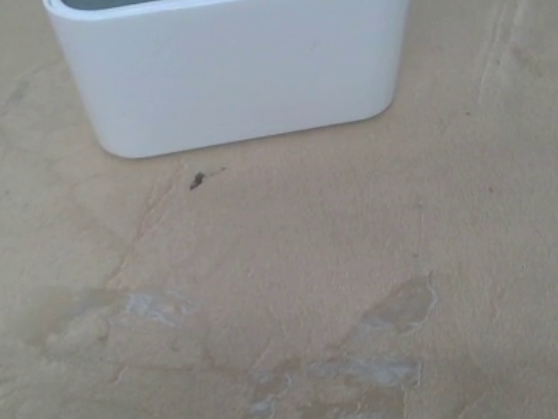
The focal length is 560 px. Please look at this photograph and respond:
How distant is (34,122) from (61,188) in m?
0.043

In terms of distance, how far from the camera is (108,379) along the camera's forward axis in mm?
158

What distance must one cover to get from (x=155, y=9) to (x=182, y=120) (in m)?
0.043

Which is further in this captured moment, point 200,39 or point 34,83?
point 34,83

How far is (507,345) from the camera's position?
0.162 m

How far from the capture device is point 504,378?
0.155 m

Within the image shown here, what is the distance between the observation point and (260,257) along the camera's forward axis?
0.186 meters

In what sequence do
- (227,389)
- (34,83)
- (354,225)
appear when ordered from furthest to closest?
(34,83), (354,225), (227,389)

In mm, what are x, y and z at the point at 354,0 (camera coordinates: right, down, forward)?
(24, -67, 187)

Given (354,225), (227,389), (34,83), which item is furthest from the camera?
(34,83)

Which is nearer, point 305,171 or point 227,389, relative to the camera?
point 227,389

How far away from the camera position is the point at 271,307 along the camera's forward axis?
17.3 cm

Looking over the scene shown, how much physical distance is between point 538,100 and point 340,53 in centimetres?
9.2

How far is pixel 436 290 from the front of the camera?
17.5 cm

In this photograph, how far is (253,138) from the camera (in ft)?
0.725

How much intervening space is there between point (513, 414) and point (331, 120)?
12.4cm

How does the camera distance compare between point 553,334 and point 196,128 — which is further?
point 196,128

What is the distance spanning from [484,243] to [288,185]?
2.79 inches

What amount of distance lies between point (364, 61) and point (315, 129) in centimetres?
3.4

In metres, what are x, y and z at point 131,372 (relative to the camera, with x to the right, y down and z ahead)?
(-0.043, 0.048, 0.159)

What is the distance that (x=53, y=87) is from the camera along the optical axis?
0.823 ft

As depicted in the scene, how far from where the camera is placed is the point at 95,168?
8.50 inches

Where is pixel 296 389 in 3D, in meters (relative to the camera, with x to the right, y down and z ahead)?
(0.005, 0.051, 0.155)
